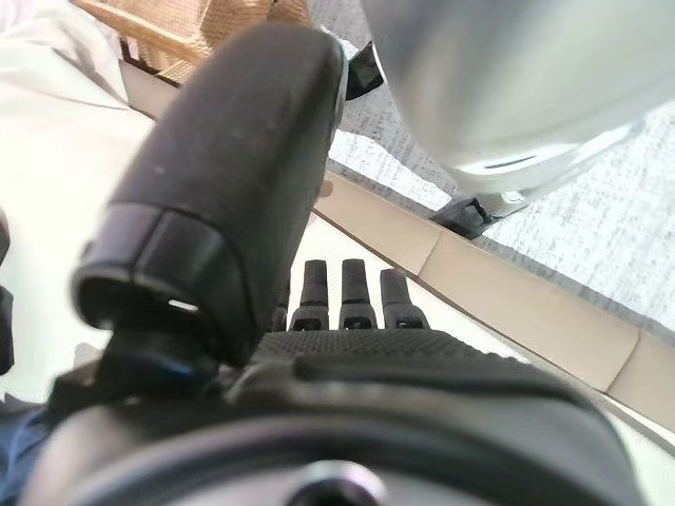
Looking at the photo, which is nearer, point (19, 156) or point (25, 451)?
point (25, 451)

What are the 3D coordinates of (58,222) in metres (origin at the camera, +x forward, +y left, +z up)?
(0.350, 0.279, 0.031)

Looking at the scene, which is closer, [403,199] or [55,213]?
[55,213]

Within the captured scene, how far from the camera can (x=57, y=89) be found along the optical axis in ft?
1.628

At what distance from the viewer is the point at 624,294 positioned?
0.506 m

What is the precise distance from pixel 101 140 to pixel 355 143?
0.423m

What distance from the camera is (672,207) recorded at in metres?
0.484

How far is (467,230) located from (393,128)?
23.4 cm

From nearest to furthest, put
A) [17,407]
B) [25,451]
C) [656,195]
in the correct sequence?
[25,451], [17,407], [656,195]

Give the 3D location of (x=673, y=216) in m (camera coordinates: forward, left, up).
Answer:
(0.484, -0.563, 0.054)

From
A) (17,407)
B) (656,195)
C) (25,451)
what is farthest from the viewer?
(656,195)

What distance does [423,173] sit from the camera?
591 mm

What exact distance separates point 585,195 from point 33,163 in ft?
2.627

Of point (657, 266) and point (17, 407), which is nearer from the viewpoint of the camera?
point (17, 407)

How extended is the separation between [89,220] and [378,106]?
514 mm

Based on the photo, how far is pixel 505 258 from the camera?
21.72 inches

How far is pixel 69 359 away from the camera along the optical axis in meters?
0.297

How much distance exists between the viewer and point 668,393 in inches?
14.80

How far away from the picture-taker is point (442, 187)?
0.583 meters

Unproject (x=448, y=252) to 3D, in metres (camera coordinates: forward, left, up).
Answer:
(0.414, -0.178, -0.002)

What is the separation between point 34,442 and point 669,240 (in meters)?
0.793

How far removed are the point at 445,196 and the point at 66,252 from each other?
0.567m

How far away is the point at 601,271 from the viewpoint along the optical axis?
0.514m
